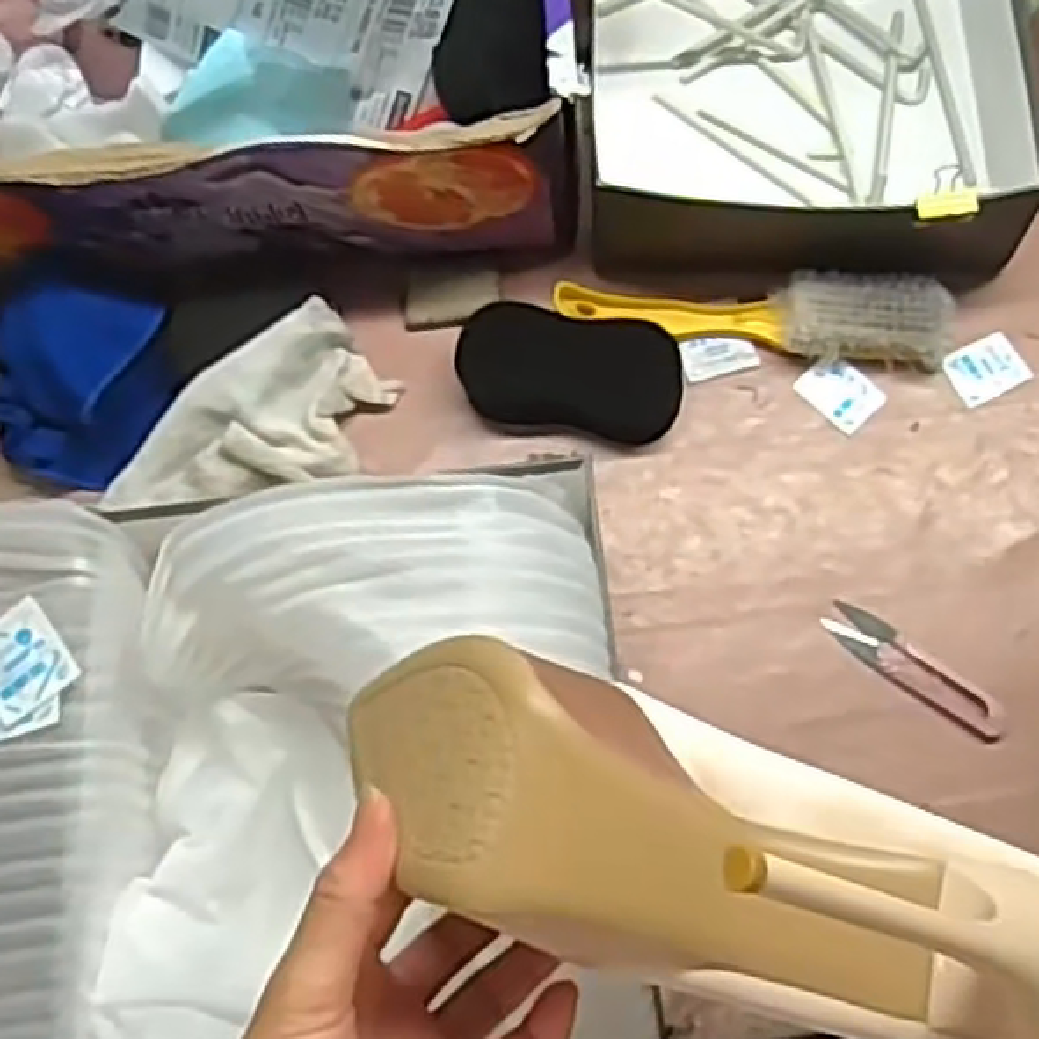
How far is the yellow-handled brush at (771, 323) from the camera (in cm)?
70.7
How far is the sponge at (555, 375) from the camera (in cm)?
69.5
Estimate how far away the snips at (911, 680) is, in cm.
63.9
